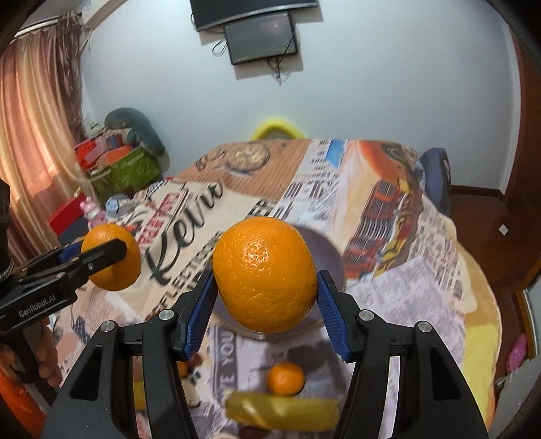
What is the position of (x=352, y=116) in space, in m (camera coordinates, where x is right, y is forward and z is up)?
(0.538, 1.075, 0.651)

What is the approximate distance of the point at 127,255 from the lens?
150mm

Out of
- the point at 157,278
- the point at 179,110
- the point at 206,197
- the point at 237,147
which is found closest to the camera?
the point at 157,278

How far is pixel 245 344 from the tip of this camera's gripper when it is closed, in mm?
135

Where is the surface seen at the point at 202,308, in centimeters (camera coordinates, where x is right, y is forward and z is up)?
(-2.9, 8.7, -3.9)

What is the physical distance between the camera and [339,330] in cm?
7.1

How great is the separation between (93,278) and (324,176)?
17.63 inches

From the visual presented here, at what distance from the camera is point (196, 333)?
76mm

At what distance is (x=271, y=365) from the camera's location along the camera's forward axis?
188 mm

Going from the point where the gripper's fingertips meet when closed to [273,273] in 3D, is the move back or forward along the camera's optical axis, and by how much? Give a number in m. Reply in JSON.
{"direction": "back", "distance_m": 0.035}

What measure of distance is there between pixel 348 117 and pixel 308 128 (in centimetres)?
26.5

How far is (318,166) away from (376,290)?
1.109ft

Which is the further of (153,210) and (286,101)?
(286,101)

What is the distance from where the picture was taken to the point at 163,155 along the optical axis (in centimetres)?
150.1

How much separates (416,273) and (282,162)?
41.3 centimetres

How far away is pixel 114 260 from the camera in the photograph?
133 mm

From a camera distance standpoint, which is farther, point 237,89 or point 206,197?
point 237,89

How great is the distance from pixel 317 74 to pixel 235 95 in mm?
525

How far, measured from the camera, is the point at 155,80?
109.5cm

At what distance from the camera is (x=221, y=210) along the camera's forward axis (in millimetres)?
437

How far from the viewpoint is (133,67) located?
101.9cm

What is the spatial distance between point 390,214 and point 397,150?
0.259 meters

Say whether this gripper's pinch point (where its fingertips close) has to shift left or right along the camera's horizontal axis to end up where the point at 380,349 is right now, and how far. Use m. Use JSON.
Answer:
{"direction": "right", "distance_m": 0.038}

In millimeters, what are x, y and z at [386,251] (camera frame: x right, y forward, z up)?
(183, 274, -42)

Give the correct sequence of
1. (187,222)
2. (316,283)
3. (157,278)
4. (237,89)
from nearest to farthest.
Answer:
(316,283), (157,278), (187,222), (237,89)

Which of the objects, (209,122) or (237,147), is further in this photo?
(209,122)

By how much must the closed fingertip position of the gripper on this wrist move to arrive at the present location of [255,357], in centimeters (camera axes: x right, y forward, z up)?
(-1.1, 6.8, -11.2)
